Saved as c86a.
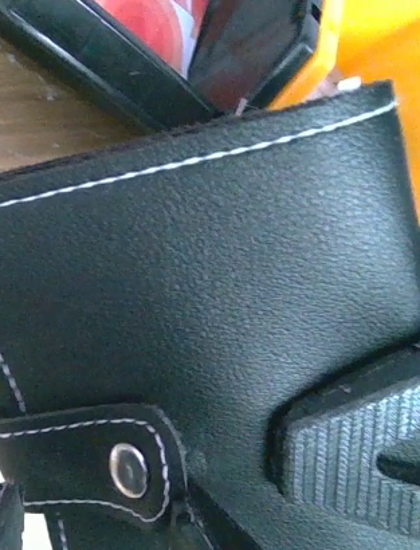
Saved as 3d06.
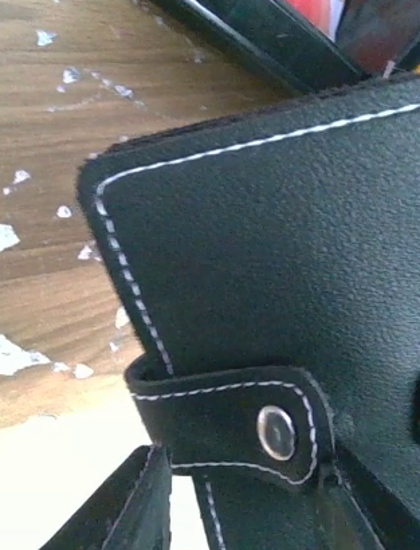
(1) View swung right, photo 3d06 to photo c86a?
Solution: yes
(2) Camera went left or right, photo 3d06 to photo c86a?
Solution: right
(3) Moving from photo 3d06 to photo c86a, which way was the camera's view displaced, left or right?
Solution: right
